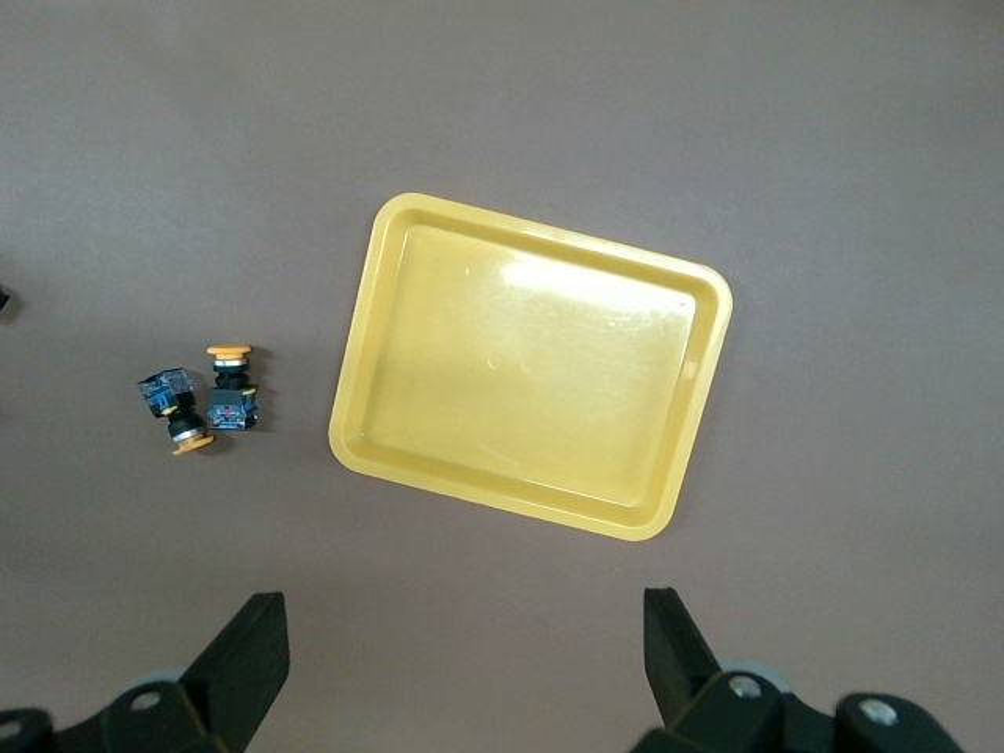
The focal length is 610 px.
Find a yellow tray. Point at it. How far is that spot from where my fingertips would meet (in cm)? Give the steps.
Where the fingertips would meet: at (465, 600), depth ≈ 16.4 cm
Yellow tray: at (527, 369), depth ≈ 58.1 cm
Ahead = object depth − fingertip depth = 58.1 − 16.4 = 41.7 cm
Right of the fingertips ≈ 3.2 cm
Down from the fingertips ≈ -6.9 cm
Total distance = √(ahead² + right² + down²) = √(41.7² + 3.2² + (-6.9)²) = 42.4 cm
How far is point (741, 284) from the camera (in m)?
0.563
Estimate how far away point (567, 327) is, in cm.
57.5
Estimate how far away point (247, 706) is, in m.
0.126
